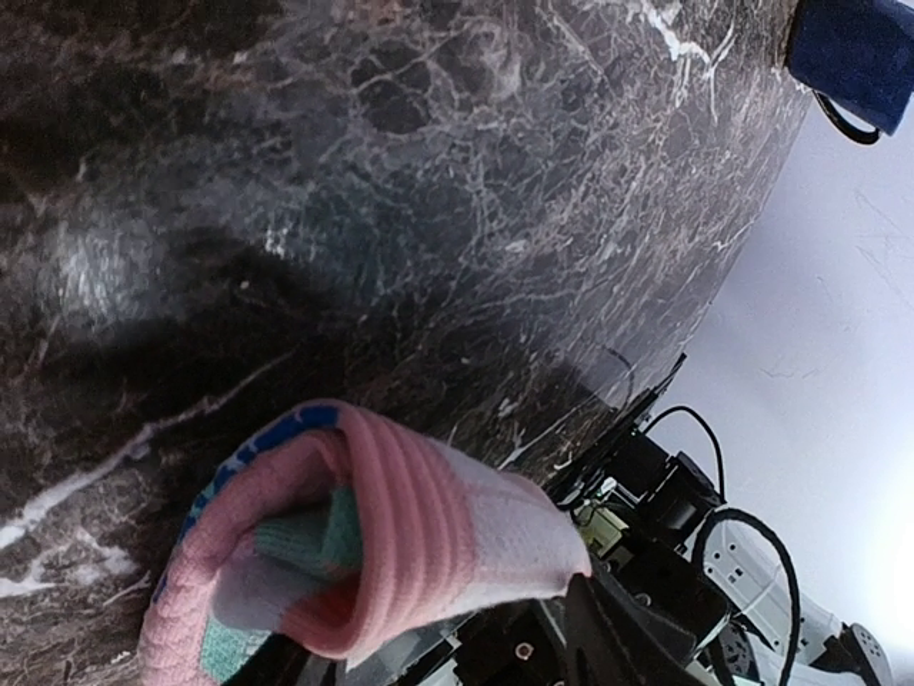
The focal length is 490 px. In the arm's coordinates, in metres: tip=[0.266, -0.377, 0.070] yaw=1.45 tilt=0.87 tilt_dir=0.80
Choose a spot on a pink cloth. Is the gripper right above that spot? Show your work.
Pink cloth: at (461, 536)
Going straight down, the gripper lands at: (302, 438)
Error right in the image: about 0.006 m
Error up in the image: about 0.028 m (measured in the arm's xy plane; from this camera angle, the point appears below the landing spot)
Image right, in the arm's axes = (cos(yaw), sin(yaw)) = (cos(1.45), sin(1.45)) = (0.121, 0.993)
Image up, in the arm's axes = (-sin(yaw), cos(yaw)) = (-0.993, 0.121)
Move = error right * image right + error up * image up = 0.006 * (0.121, 0.993) + 0.028 * (-0.993, 0.121) = (-0.027, 0.009) m
Goal = tip + move = (0.266, -0.377) + (-0.027, 0.009) = (0.239, -0.368) m
Length of the move = sqrt((-0.027)^2 + 0.009^2) = 0.028 m
Lined up (within 0.02 m)? 0.028 >= 0.02, so no
